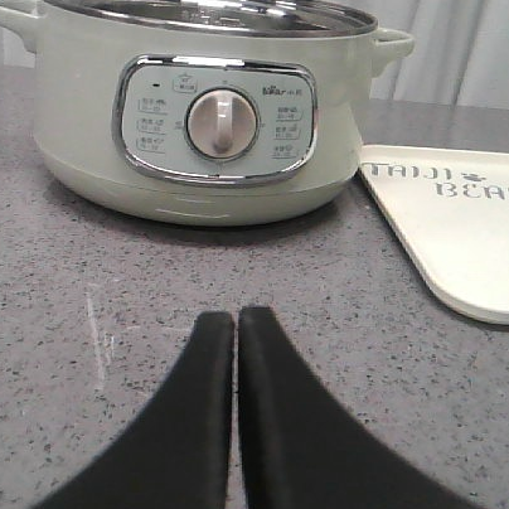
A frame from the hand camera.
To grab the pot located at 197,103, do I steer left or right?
left
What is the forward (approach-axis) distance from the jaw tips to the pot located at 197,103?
24 cm
